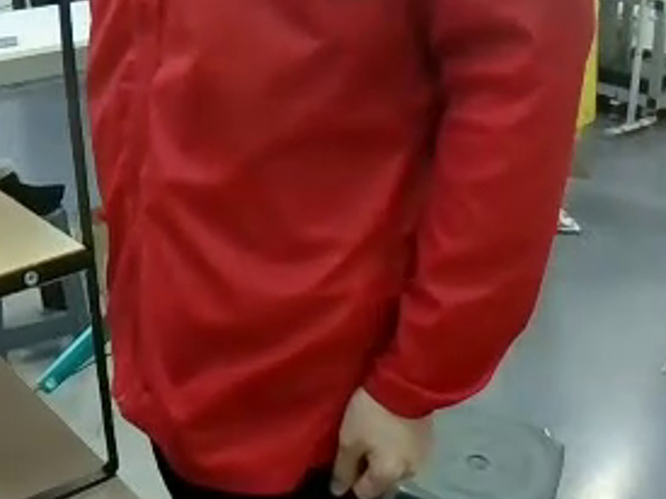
What distance separates the spot at pixel (478, 485) from the spot at pixel (521, 352) (millimeters)? Tell me briefly.
Answer:
roughly 1211 mm
What distance separates the spot at pixel (514, 52) from the spot at pixel (420, 192) (millimeters)? Tell me briefly.
Answer:
roughly 132 mm
What distance separates the spot at pixel (560, 417) from the spot at pixel (388, 296) (millimeters)? Tell me briefly.
Answer:
roughly 1630 mm
